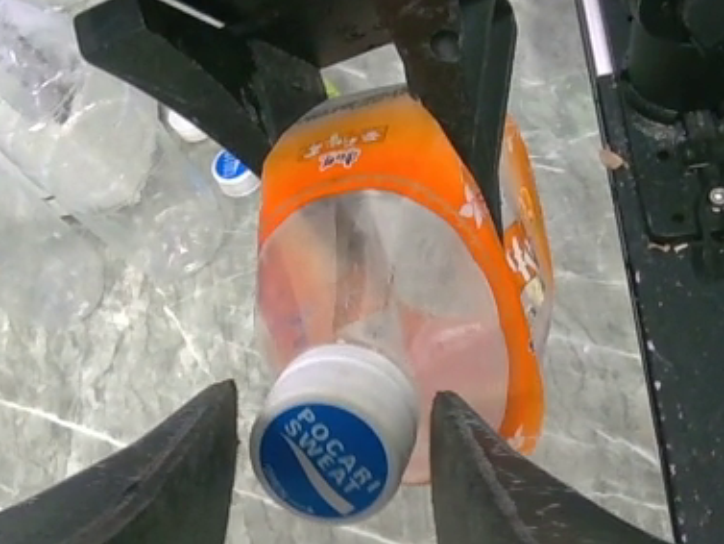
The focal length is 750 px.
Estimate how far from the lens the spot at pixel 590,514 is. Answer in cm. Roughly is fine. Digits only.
9
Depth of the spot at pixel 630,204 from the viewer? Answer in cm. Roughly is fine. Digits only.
41
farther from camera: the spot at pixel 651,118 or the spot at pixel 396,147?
spot at pixel 651,118
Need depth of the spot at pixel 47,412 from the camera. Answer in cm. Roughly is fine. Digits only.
44
